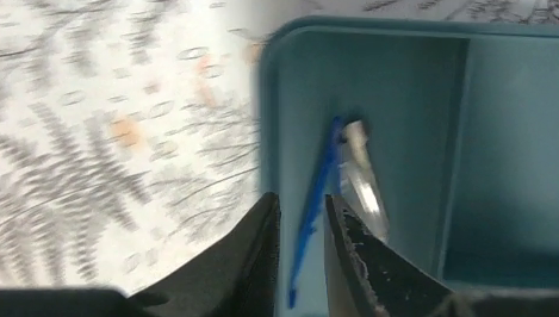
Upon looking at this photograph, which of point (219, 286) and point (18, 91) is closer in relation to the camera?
point (219, 286)

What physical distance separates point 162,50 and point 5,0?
0.077m

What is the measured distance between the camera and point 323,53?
8.42 inches

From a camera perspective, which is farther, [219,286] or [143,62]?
[143,62]

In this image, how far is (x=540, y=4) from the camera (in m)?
0.190

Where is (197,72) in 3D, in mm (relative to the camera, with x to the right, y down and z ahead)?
(-36, -38, 230)

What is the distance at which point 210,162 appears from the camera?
0.246 meters

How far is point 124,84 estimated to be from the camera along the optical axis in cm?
23.9

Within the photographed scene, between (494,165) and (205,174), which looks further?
(205,174)

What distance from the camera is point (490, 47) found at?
0.199m

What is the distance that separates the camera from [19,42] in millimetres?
242

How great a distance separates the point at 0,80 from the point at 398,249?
207 millimetres

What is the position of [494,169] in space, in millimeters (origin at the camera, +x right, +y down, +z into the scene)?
(92, 5, 217)

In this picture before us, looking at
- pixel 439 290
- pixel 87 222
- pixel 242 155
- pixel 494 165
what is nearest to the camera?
pixel 439 290

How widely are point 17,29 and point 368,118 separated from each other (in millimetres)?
166

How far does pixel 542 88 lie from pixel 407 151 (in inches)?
2.37

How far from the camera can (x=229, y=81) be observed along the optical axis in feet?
0.750

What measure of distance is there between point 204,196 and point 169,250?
0.129 ft

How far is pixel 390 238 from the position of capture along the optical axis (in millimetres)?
240

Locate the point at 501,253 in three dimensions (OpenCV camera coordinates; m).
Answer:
(0.101, 0.043, 0.230)

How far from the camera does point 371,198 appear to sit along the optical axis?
0.766ft

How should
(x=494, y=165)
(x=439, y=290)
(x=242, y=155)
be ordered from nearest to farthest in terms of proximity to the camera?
(x=439, y=290)
(x=494, y=165)
(x=242, y=155)

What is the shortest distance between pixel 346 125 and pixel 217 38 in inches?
2.64
